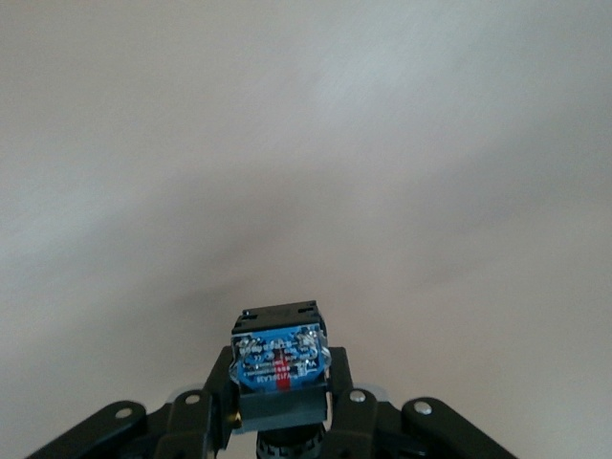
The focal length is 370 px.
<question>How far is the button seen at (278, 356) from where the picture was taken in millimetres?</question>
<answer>139 mm</answer>
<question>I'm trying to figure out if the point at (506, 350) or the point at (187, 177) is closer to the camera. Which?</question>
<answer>the point at (187, 177)</answer>
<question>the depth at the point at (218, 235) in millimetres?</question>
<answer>298 mm</answer>
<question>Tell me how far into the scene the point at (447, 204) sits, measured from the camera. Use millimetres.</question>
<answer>298 mm</answer>
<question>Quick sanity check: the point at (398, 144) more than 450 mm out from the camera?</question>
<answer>no</answer>
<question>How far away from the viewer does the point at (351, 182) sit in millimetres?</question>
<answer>292 mm</answer>
